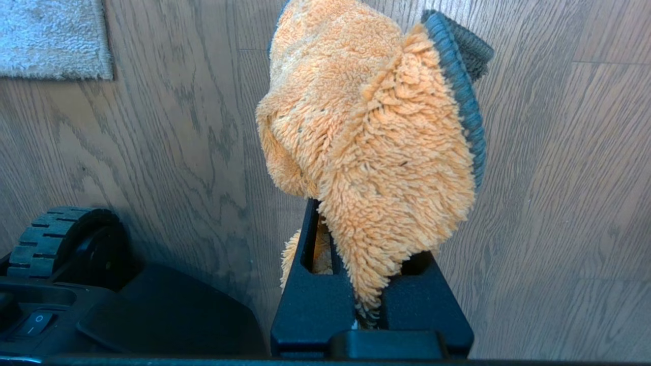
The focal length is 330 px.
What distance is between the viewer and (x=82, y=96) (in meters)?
0.406

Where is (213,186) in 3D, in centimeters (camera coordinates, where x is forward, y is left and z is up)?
(45.5, 15.7, -0.8)

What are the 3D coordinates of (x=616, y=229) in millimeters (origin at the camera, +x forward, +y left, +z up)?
(469, -419, -70)

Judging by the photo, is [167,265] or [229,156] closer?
[229,156]

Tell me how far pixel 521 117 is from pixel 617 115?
118 mm

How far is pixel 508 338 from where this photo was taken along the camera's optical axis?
0.571 metres

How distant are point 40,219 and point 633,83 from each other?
28.68 inches

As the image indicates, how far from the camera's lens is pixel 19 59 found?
36.1 centimetres

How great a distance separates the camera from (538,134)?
1.361ft

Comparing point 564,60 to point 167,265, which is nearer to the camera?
point 564,60

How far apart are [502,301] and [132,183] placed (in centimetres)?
60.1

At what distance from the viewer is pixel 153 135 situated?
42.6 cm

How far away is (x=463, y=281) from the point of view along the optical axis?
1.710 feet

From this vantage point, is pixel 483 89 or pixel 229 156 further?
pixel 229 156

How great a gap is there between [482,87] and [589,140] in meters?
0.165

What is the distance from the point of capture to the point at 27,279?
13.73 inches

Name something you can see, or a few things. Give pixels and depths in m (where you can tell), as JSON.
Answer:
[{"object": "ribbed wheel", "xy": [61, 238], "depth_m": 0.375}, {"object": "orange shaggy cloth", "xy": [371, 131]}]

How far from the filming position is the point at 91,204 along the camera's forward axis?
0.474 m
